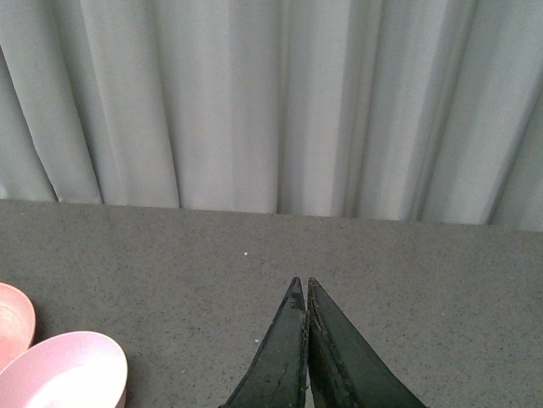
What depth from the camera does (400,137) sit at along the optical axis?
1.949ft

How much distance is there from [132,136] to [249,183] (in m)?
0.201

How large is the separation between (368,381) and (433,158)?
63.7cm

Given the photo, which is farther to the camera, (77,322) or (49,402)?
(77,322)

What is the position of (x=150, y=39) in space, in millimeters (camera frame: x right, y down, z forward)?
(-169, -230, 512)

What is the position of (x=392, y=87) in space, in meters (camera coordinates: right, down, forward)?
(0.184, -0.178, 0.565)

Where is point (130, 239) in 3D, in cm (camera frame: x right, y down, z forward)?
(-22.1, 5.6, 57.8)

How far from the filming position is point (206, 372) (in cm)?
38.9

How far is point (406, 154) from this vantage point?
23.72 inches

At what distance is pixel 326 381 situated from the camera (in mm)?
74

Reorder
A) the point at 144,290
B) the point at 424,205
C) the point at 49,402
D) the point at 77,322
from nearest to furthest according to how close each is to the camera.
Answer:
the point at 49,402
the point at 77,322
the point at 144,290
the point at 424,205

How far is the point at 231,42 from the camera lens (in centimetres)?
51.0

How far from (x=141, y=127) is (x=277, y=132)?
0.213m

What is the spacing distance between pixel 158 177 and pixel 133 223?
87mm

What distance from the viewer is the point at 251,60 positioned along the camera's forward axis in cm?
52.4

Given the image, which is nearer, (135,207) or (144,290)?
(144,290)

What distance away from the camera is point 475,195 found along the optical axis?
24.83 inches

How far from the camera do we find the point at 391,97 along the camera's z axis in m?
0.573

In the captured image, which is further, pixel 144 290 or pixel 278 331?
pixel 144 290

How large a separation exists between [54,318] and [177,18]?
42.3 centimetres

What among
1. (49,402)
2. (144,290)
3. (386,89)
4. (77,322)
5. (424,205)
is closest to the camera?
(49,402)

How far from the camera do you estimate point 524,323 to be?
0.450 m

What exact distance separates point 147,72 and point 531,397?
0.604 meters
